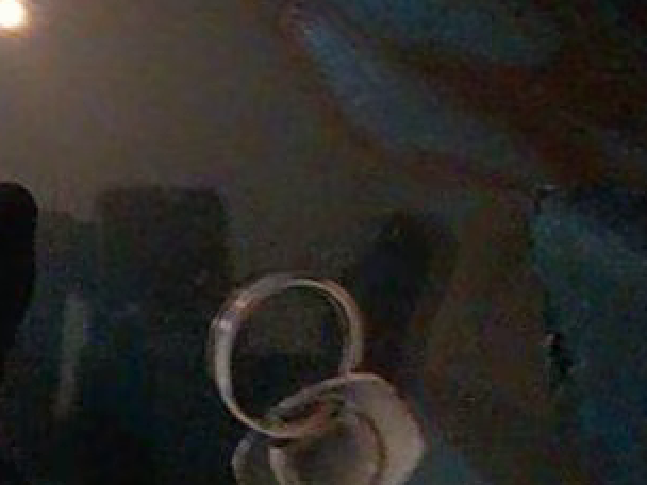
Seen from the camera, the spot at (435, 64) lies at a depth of 0.137 metres.
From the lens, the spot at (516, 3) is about 0.140 metres away.
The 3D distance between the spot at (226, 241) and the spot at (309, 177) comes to 0.016 metres.
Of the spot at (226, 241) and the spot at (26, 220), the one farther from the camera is the spot at (226, 241).
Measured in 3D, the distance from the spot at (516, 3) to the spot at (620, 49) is 0.018 metres.
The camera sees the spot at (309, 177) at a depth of 0.132 metres.
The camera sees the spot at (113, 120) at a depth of 0.127 metres.
